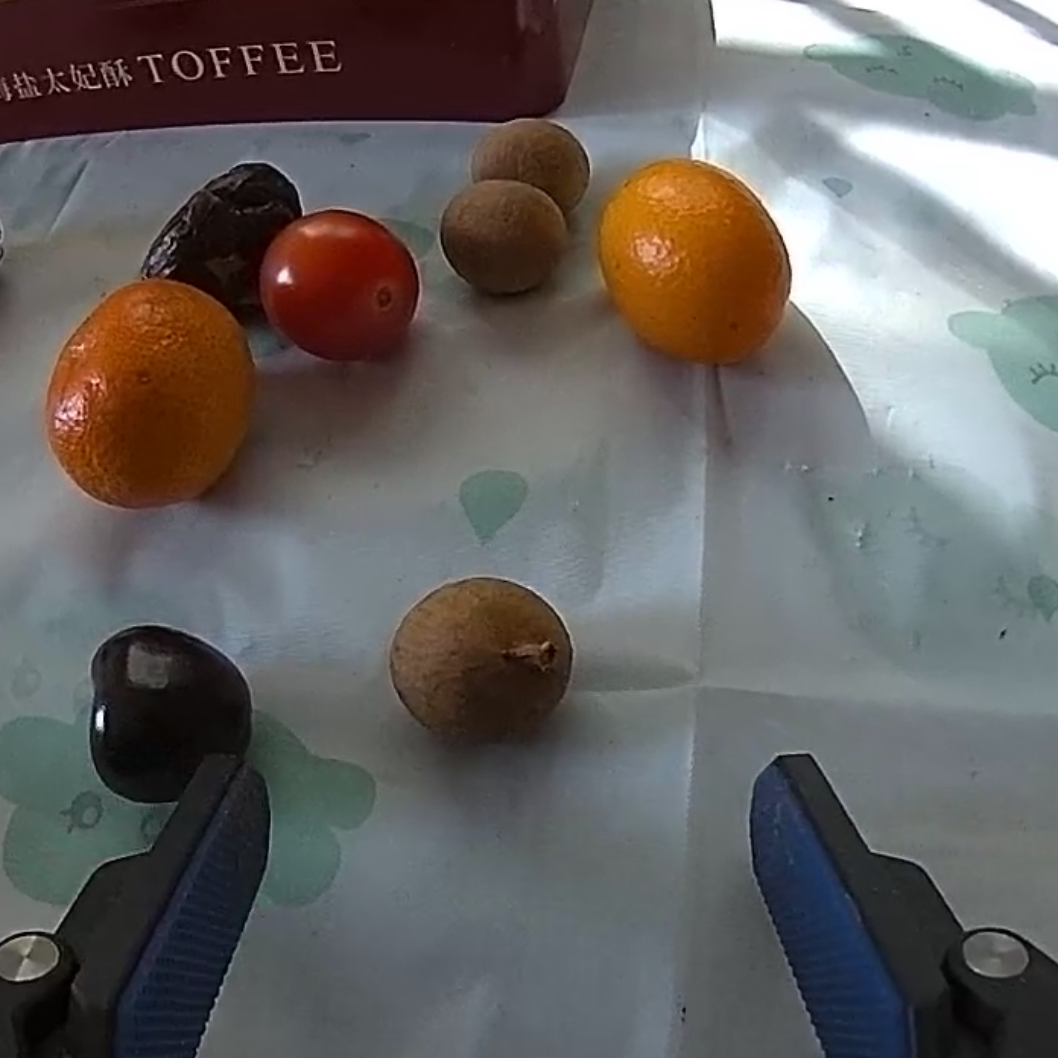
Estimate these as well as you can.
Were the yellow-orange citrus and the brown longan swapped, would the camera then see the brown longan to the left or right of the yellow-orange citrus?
Right
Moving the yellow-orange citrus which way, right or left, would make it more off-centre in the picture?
Right
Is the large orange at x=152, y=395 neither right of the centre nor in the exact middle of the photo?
Yes
